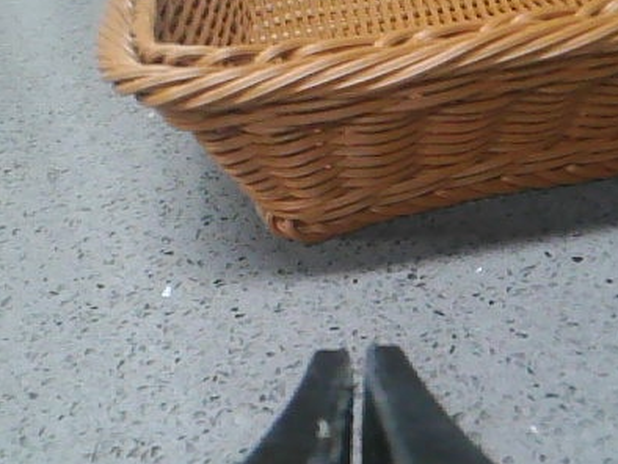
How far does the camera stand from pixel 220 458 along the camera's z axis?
16.7 cm

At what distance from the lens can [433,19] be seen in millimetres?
324

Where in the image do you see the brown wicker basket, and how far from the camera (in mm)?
(476,80), 175 mm

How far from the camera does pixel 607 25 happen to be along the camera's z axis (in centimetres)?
16.7

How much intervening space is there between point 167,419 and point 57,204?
0.361 feet

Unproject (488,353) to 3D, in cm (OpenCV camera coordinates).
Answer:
(4.2, 2.9, 18.1)

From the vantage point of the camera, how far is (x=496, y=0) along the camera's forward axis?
33.1cm

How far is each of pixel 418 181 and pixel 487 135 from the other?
0.076ft

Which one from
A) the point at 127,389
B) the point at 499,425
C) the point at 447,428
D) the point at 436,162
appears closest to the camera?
the point at 447,428

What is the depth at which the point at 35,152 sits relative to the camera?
29.4 cm

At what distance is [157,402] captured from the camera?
0.183 m

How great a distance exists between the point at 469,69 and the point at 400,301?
0.208 ft

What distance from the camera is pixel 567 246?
208 mm

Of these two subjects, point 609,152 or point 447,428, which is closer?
point 447,428

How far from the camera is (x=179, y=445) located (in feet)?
0.562

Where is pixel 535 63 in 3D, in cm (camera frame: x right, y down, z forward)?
(5.1, -3.8, 17.1)

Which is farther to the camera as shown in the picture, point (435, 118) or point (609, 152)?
point (609, 152)

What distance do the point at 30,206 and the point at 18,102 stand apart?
91mm
